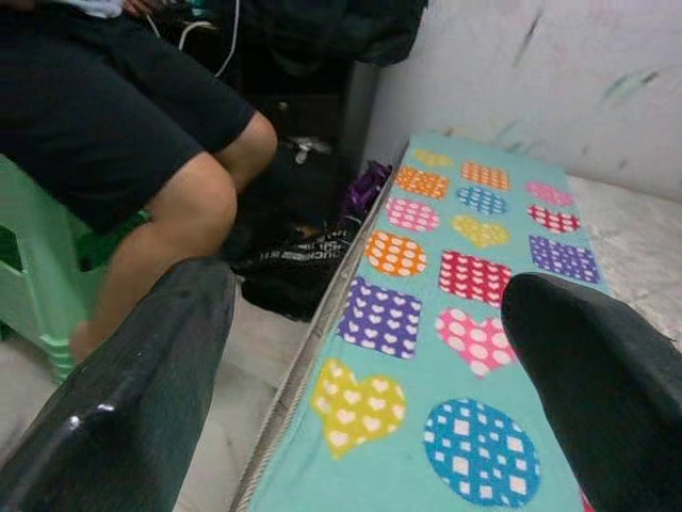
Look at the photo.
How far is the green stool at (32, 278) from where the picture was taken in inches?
Roughly 29.2 in.

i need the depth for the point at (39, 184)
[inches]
Roughly 23.6 in.

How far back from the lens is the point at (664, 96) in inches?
Roughly 45.6 in.

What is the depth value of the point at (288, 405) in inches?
Roughly 18.6 in.

